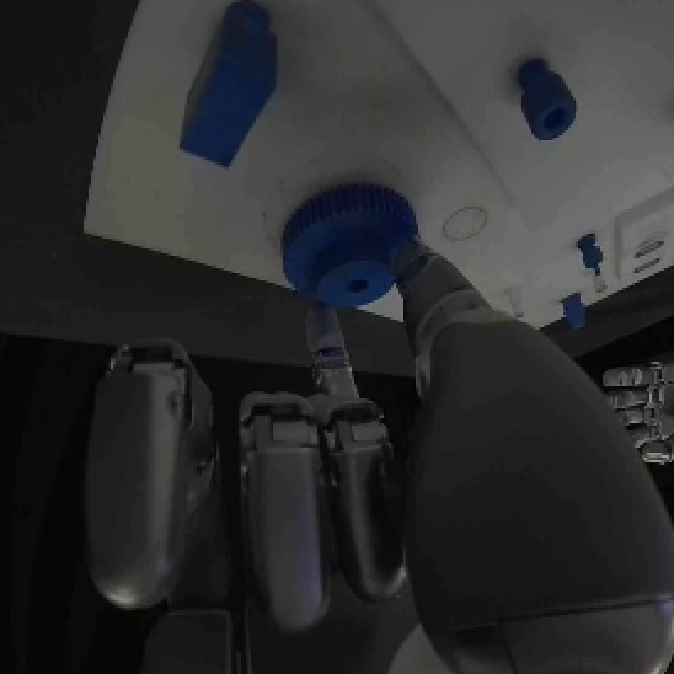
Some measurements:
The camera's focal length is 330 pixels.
**Question:** Kindly provide the distance between point (352, 195) and point (557, 134).
[A] 0.123 m
[B] 0.381 m
[C] 0.216 m
[D] 0.070 m
**Answer:** [D]

**Question:** Between point (313, 143) and point (372, 23), what's closest to the camera?
[A] point (313, 143)
[B] point (372, 23)
**Answer:** [B]

**Question:** Give me the range from the camera to point (352, 195).
[A] 0.082 m
[B] 0.163 m
[C] 0.115 m
[D] 0.058 m
**Answer:** [C]

**Question:** Please tell me the depth of point (557, 134) as seen from the camera.
[A] 0.132 m
[B] 0.065 m
**Answer:** [B]

**Question:** Guess how far point (672, 92) is from the lens.
[A] 0.059 m
[B] 0.121 m
[C] 0.028 m
[D] 0.251 m
**Answer:** [A]

**Question:** Point (571, 166) further away than point (143, 229)?
[A] Yes
[B] No
**Answer:** [B]

**Question:** Quick check: how far is point (372, 23) from point (143, 229)?
[A] 0.099 m
[B] 0.038 m
[C] 0.061 m
[D] 0.160 m
**Answer:** [A]

